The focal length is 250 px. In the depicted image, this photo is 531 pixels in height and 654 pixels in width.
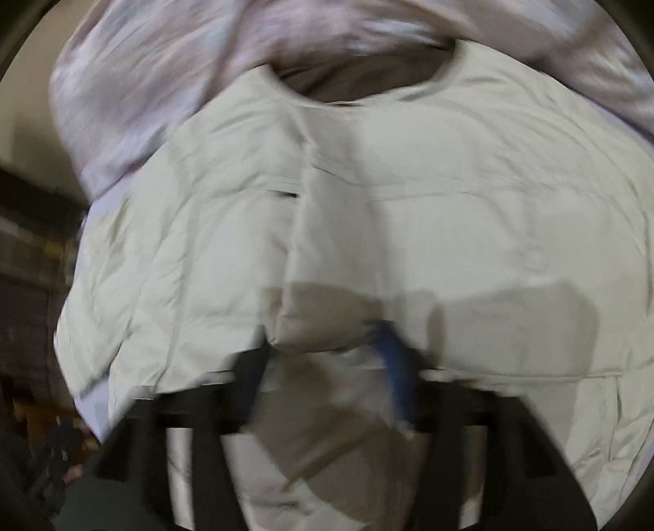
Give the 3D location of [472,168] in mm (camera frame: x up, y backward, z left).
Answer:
(54, -116, -82)

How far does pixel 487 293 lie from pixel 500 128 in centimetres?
11.1

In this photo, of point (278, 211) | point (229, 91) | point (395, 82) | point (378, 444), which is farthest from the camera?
point (229, 91)

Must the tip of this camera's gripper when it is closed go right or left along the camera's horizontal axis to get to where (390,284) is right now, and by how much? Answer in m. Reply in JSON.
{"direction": "right", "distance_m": 0.030}

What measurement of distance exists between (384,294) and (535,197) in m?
0.110

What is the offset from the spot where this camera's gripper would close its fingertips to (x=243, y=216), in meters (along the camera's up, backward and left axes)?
(0.069, -0.030, 0.057)

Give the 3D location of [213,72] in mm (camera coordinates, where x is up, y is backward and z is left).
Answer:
(240, -222, 140)

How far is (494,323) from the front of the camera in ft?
0.323

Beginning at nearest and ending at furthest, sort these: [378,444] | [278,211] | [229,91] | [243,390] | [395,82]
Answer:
[243,390] < [378,444] < [278,211] < [395,82] < [229,91]

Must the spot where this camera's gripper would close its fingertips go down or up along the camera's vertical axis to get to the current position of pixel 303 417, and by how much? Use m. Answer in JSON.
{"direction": "down", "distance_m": 0.039}

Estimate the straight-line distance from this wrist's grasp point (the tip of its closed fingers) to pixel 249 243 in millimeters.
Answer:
74

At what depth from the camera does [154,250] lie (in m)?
0.195

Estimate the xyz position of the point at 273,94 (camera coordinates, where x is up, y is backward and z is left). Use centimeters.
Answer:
(16.2, -19.5, 5.0)

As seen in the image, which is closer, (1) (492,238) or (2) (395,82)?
(1) (492,238)

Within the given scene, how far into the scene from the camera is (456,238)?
0.370 feet

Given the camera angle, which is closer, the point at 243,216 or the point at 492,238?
the point at 492,238

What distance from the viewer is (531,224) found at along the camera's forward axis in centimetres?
9.9

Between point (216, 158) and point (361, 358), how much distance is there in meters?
0.203

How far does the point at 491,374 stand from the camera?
96mm

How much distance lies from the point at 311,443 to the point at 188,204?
208 mm

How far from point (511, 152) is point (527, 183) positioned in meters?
0.025

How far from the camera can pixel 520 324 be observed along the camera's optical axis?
0.305ft

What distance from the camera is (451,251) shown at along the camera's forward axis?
11.4 centimetres

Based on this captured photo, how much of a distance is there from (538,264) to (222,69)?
14.11 inches

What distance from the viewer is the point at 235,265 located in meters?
0.156

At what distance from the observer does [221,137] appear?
0.208m

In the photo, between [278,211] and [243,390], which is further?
[278,211]
